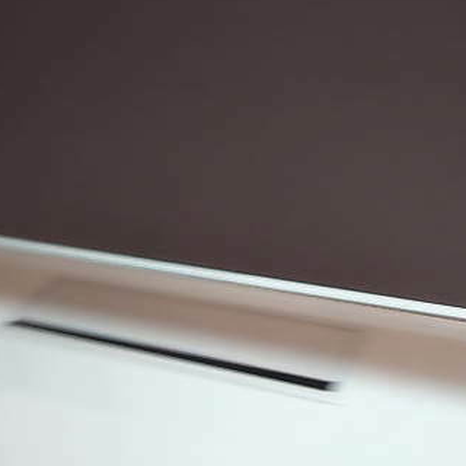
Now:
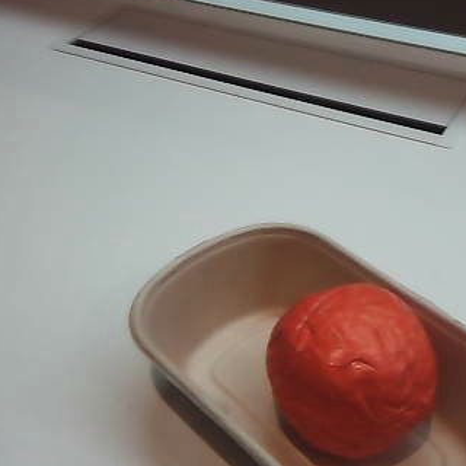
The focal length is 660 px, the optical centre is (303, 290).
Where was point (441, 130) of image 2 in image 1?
[333, 386]
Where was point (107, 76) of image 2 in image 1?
[41, 358]
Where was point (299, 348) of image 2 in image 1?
out of view
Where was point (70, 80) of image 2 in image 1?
[8, 367]
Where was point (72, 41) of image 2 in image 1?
[10, 322]
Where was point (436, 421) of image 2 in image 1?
out of view
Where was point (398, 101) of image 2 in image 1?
[295, 357]
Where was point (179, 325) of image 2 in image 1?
out of view
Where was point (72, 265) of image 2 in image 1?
out of view
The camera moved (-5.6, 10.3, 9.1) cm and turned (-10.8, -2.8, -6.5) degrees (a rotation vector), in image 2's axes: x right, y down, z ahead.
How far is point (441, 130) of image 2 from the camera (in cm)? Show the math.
Same point in image 1: (333, 386)
Lens distortion: small
Without the rotation = (333, 386) rotated by (10.8, 2.8, 6.5) degrees = (361, 266)
Shift in y = 266 - 130 = 136 px
Pixels from centre = 266 - 290 = -24 px
Depth = (focal length · move down - pixels from centre · move ahead) / shift = (660 · 10.3 - (-24) · 9.1) / 136 = (6798 - (-218.4)) / 136 = 7016.4 / 136 = 51.6 cm
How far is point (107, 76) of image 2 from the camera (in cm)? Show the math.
Same point in image 1: (41, 358)
Lens distortion: small
Without the rotation = (41, 358) rotated by (10.8, 2.8, 6.5) degrees = (78, 205)
Shift in y = 205 - 76 = 129 px
Pixels from centre = 205 - 290 = -85 px
Depth = (focal length · move down - pixels from centre · move ahead) / shift = (660 · 10.3 - (-85) · 9.1) / 129 = (6798 - (-773.5)) / 129 = 7571.5 / 129 = 58.7 cm
